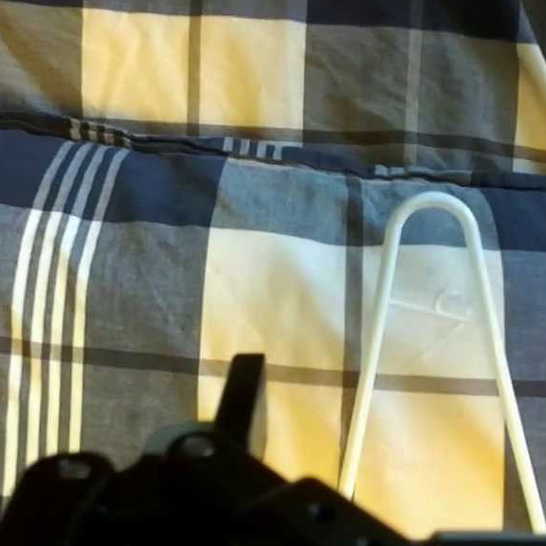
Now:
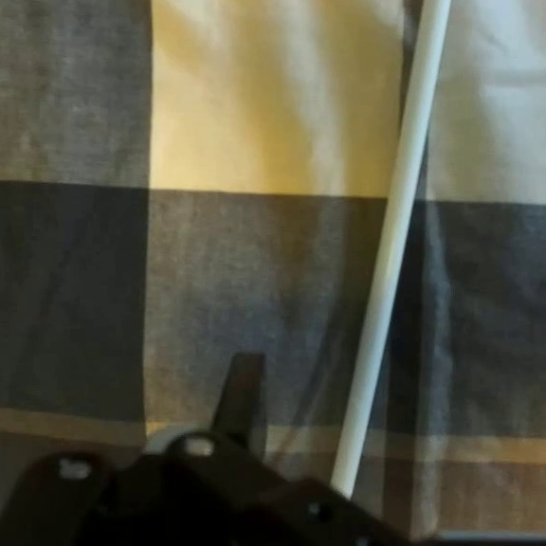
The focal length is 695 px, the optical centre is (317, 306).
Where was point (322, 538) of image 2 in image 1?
on the gripper
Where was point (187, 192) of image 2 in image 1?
hidden
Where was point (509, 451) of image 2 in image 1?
out of view
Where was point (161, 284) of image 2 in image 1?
out of view
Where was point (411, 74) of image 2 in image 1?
[344, 460]
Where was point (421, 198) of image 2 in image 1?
hidden
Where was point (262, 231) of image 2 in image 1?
hidden
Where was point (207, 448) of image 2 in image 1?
on the gripper
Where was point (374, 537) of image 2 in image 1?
on the gripper
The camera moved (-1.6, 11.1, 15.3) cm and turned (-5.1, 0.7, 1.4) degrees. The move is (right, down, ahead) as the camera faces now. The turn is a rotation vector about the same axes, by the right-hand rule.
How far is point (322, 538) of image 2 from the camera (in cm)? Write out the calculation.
In image 1: it moves with the camera, so can't triangulate
Estimated depth ≈ 8.6 cm
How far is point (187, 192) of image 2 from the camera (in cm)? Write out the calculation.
In image 1: hidden, so can't triangulate
Estimated depth ≈ 20.4 cm
